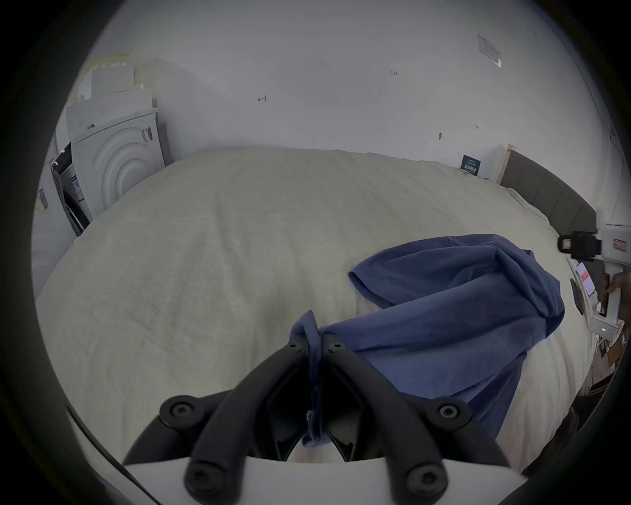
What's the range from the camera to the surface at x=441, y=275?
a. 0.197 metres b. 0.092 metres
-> a
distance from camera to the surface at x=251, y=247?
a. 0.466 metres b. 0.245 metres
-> b
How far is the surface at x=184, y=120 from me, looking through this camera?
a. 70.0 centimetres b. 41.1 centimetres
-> a
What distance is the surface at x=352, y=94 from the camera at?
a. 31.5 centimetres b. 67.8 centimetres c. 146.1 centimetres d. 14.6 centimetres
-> b
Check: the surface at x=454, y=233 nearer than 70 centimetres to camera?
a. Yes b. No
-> a
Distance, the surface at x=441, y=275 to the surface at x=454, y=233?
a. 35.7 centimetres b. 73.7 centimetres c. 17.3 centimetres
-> c
